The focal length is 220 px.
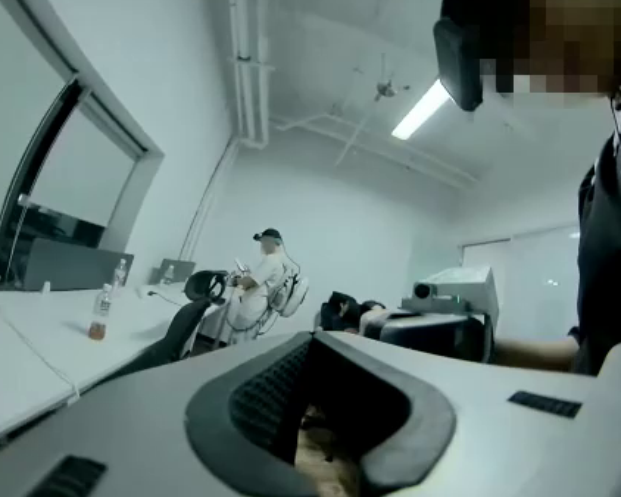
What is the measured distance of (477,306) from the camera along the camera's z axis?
20.0 cm

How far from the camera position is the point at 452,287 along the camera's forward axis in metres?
0.23

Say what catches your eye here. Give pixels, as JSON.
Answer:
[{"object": "bottle", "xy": [103, 309]}, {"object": "person", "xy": [267, 278]}, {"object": "white desk", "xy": [31, 344]}]

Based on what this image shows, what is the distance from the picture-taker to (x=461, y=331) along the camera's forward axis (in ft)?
0.58

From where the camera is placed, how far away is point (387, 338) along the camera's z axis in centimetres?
16.0
